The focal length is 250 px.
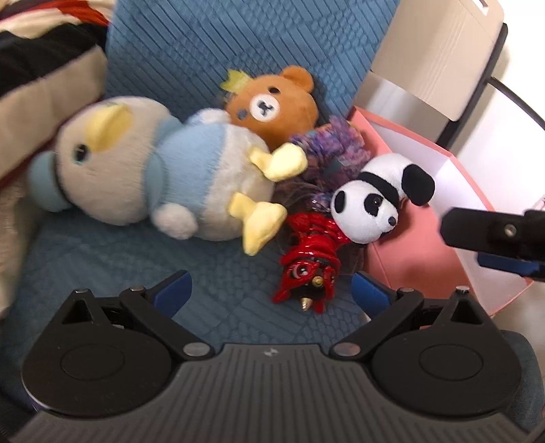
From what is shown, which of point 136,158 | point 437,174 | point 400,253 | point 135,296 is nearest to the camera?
point 135,296

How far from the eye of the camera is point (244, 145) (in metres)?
0.224

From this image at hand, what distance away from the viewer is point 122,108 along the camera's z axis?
0.179 meters

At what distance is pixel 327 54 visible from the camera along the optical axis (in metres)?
0.300

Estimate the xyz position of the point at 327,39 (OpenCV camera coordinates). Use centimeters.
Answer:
(7.8, -24.1, 28.4)

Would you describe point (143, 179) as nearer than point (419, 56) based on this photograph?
Yes

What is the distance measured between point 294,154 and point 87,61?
317 millimetres

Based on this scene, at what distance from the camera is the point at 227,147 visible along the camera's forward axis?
214 millimetres

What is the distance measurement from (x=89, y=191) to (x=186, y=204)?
0.304 feet

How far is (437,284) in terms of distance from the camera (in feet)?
0.672

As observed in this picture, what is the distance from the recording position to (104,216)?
204 mm

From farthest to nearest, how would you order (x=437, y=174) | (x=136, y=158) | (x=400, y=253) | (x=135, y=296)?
(x=437, y=174) → (x=400, y=253) → (x=136, y=158) → (x=135, y=296)

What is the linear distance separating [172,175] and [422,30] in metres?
0.461

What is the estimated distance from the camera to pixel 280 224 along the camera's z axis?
0.220 metres

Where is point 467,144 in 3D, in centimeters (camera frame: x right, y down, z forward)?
(51.7, -18.5, 50.5)

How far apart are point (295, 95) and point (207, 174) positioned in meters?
0.179

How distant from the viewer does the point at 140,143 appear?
0.627ft

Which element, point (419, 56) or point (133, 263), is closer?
point (133, 263)

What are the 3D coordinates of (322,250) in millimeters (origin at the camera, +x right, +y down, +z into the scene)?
(51, 35, 248)

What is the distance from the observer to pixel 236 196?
218mm

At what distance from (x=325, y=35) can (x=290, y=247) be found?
28.3 centimetres

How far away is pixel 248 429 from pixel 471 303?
9.2cm
